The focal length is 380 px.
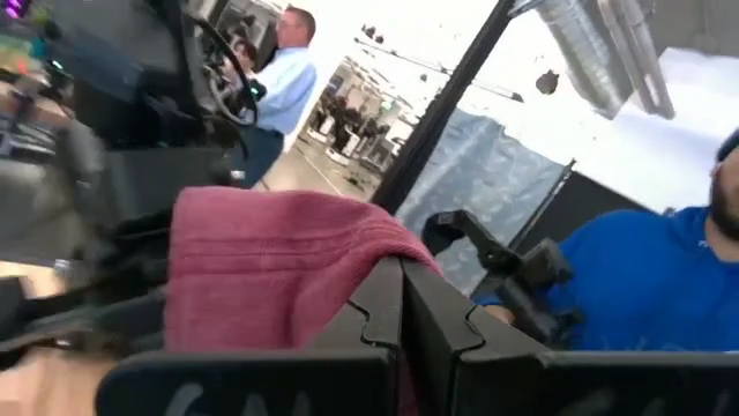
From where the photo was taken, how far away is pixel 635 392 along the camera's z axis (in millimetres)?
36

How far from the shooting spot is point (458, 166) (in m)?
2.662

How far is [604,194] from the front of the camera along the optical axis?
212.1 cm

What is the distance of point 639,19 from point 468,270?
1.887 metres

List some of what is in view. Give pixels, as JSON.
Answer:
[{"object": "maroon towel", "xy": [267, 266]}]

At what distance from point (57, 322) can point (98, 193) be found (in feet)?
0.223

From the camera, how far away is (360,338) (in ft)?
0.204

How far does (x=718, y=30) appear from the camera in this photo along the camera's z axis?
2761 mm

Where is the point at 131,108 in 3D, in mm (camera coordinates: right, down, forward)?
(-133, -57, 205)

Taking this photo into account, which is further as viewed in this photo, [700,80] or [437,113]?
[700,80]

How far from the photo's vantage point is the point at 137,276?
197 mm

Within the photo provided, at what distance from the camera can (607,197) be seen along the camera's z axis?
2.107 metres

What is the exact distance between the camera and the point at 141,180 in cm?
18.5

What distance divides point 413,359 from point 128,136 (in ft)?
0.704

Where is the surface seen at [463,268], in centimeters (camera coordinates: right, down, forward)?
(62.6, 39.3, 256.0)

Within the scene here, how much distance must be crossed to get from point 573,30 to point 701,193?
1.617 m

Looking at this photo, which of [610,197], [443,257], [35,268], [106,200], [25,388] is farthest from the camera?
[443,257]

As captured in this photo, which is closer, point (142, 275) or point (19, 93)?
point (142, 275)
